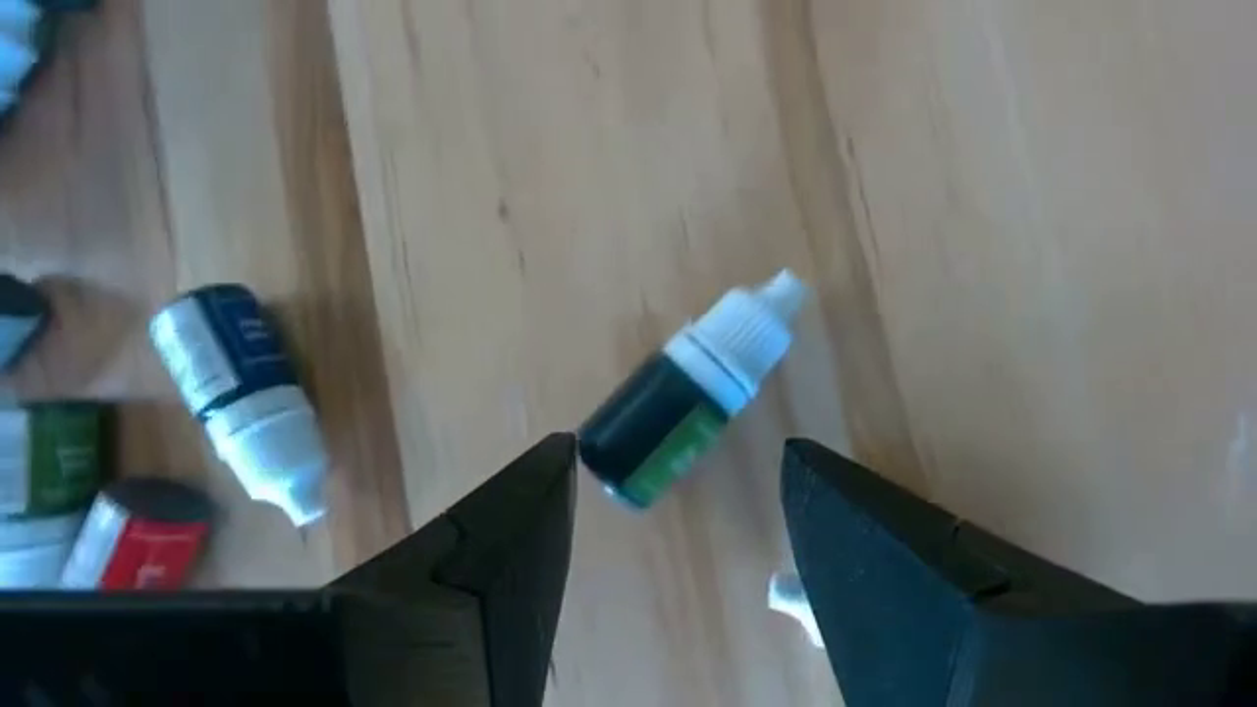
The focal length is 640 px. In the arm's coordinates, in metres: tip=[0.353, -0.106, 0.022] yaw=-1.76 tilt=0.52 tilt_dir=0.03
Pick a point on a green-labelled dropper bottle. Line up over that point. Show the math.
Green-labelled dropper bottle: pixel (692, 399)
Where the gripper would land: (691, 469)
Gap right in the image ≈ 0.000 m
Gap up in the image ≈ 0.011 m
Image right, in the arm's axes = (cos(yaw), sin(yaw)) = (cos(-1.76), sin(-1.76)) = (-0.188, -0.982)
Image up, in the arm's axes = (-sin(yaw), cos(yaw)) = (0.982, -0.188)
Move = gap right × image right + gap up × image up = 0.000 × (-0.188, -0.982) + 0.011 × (0.982, -0.188) = (0.011, -0.002) m
Target = tip + move = (0.353, -0.106) + (0.011, -0.002) = (0.364, -0.108) m
Length of the move = √(0.011² + (-0.002)²) = 0.011 m
Already lined up (within 0.02 m)? 0.011 < 0.02, so yes
